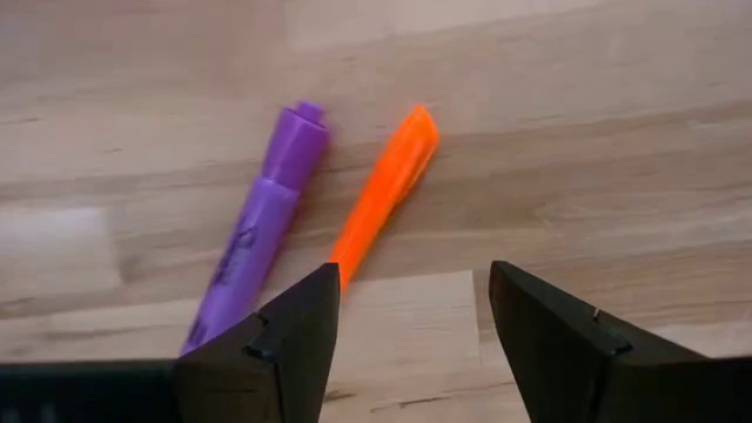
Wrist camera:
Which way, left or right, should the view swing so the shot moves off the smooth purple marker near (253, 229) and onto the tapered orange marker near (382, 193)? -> right
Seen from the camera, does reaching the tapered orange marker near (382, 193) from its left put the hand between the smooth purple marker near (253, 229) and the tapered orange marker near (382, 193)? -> yes
